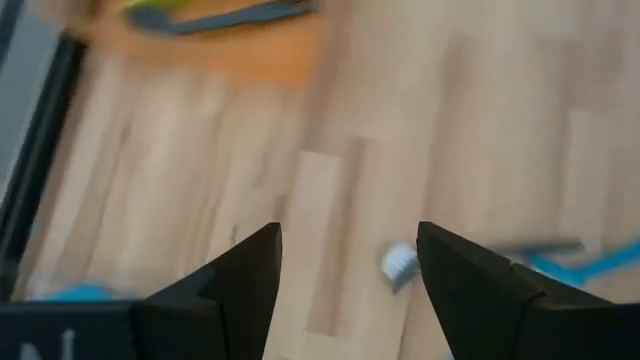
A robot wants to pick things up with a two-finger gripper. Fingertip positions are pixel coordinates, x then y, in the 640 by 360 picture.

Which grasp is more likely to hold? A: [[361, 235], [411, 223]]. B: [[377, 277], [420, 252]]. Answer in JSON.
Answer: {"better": "B", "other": "misses"}

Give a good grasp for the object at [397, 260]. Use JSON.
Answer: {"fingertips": [[372, 271], [421, 263]]}

